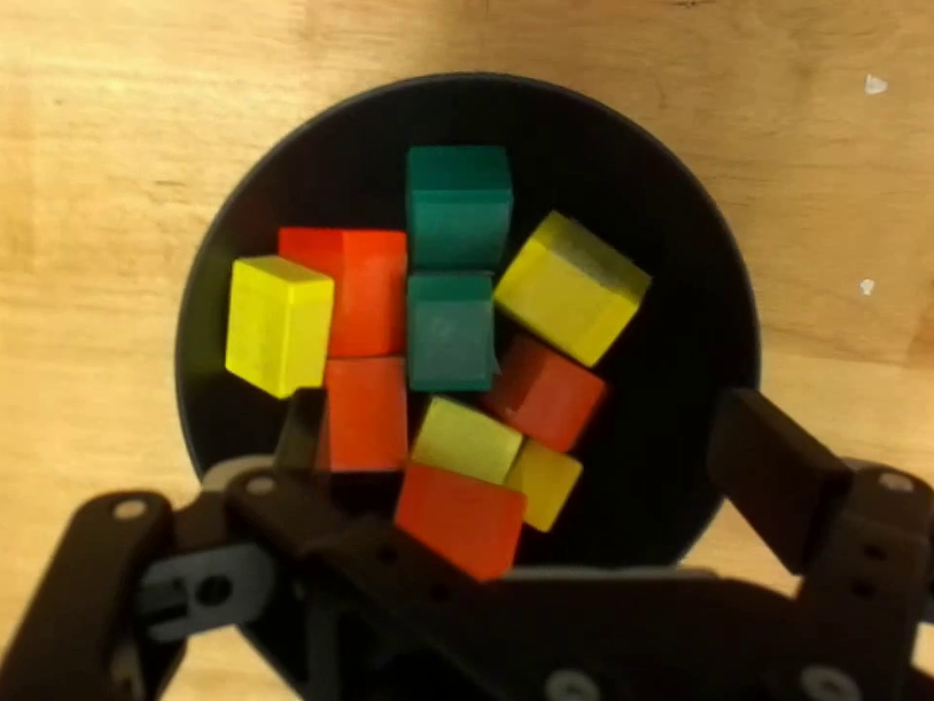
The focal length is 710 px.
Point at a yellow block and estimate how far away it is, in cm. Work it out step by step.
Location: (279, 331)
Opposite edges: (228, 322), (329, 333)
Span in the image = √((329 − 228)² + (333 − 322)²) = 102 px
Actual span ≈ 3.2 cm
Depth = focal length × actual span ÷ span in the image = 710 × 3.2 ÷ 102 = 22.3 cm
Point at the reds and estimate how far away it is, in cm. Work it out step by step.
Location: (366, 398)
Opposite edges: (362, 358), (362, 471)
Span in the image = 471 − 358 = 113 px
Actual span ≈ 3.8 cm
Depth = focal length × actual span ÷ span in the image = 710 × 3.8 ÷ 113 = 23.9 cm
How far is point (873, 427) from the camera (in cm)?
27.8
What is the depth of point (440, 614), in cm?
8.0
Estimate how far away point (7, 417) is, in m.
0.277
